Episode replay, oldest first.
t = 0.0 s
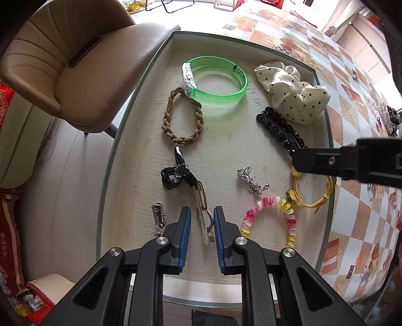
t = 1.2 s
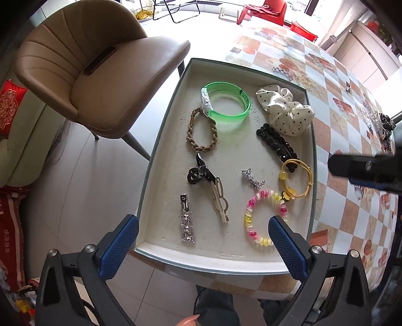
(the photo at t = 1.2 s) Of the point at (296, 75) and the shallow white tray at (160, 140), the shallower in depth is the shallow white tray at (160, 140).
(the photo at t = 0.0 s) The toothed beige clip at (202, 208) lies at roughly 134 mm from the camera.
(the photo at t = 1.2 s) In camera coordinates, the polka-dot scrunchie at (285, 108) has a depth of 185 mm.
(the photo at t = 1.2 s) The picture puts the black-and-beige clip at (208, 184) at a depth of 186 mm.
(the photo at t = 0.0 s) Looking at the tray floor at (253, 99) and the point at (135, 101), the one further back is the tray floor at (253, 99).
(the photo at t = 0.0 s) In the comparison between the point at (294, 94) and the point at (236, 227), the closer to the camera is the point at (236, 227).
